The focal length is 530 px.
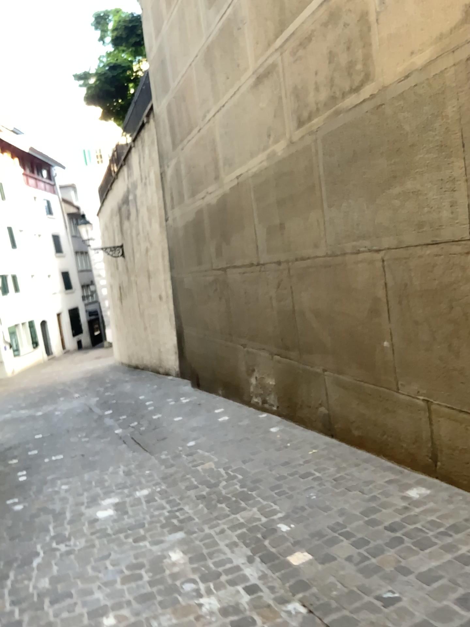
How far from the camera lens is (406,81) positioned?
9.23ft

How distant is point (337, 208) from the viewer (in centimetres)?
366

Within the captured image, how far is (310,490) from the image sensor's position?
3.29 m

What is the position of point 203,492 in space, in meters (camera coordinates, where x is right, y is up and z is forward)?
(-0.21, -1.27, 3.61)

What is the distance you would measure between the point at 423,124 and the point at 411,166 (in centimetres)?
23

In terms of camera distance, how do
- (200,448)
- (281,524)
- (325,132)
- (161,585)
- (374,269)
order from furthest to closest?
(200,448), (325,132), (374,269), (281,524), (161,585)

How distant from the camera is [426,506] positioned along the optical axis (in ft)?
9.00

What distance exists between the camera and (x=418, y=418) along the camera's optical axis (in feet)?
10.4

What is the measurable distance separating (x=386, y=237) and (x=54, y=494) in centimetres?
306

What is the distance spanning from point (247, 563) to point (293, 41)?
3.50 metres

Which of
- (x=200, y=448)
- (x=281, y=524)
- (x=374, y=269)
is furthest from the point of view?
(x=200, y=448)

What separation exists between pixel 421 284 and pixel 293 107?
186 cm

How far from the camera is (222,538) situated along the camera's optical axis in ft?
9.37

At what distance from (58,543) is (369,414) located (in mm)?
2169

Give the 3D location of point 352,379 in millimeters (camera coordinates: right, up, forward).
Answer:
(870, -535, 3861)

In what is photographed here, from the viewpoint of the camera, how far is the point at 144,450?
491 cm

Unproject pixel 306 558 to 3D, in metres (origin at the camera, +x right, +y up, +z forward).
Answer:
(0.34, -1.19, 2.50)

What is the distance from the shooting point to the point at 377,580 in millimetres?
2221

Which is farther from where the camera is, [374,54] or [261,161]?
[261,161]

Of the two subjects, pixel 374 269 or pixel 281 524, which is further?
pixel 374 269

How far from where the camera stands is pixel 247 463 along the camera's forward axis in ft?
13.3

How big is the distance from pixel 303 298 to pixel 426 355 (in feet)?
4.93

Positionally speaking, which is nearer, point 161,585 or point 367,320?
point 161,585
